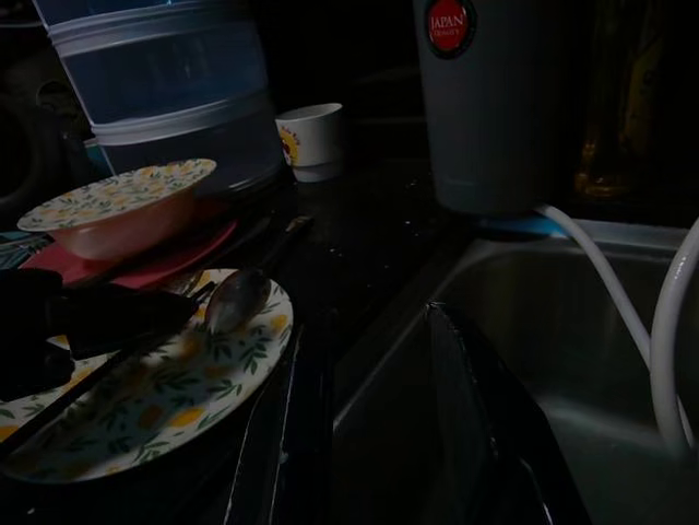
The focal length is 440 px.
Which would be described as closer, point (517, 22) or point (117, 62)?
point (517, 22)

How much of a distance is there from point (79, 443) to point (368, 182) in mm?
401

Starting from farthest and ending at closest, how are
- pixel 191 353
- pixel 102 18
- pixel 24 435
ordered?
pixel 102 18 > pixel 191 353 > pixel 24 435

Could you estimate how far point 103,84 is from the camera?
0.49 metres

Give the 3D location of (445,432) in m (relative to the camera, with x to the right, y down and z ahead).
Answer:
(0.019, 0.035, 0.085)

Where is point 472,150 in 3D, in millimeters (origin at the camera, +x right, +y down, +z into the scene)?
(105, -85, 363)

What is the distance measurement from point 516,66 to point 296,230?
0.24 meters

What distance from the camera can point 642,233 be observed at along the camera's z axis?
1.113 feet

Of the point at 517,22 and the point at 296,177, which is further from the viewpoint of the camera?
the point at 296,177

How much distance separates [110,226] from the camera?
1.218 ft

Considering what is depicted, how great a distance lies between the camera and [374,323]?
1.039ft

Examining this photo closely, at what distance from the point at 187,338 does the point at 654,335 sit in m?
0.28

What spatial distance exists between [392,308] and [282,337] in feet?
0.30

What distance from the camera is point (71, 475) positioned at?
0.716 feet

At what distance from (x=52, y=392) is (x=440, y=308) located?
0.29 m

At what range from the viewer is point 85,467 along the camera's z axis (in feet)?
0.73

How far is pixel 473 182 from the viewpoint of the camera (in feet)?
1.24

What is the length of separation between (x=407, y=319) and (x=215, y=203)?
276mm

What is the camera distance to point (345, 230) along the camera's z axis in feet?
1.43

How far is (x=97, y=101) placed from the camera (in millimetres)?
500

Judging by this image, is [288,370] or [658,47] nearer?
[288,370]

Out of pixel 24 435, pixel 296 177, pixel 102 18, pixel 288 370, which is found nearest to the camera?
pixel 288 370

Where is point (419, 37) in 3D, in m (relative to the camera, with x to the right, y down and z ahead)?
(0.059, -0.170, 0.347)
